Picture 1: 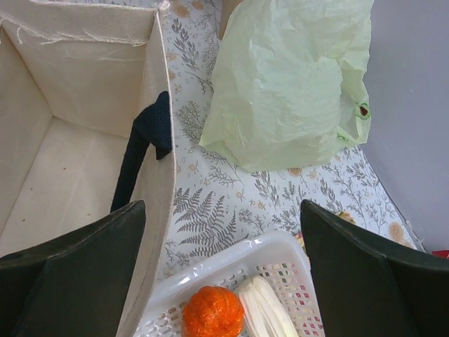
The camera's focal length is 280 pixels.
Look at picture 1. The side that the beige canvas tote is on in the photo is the left.
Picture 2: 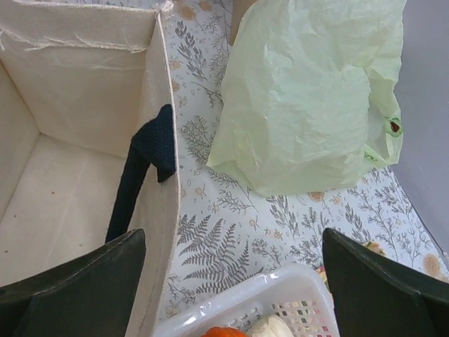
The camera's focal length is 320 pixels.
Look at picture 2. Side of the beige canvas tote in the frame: left.
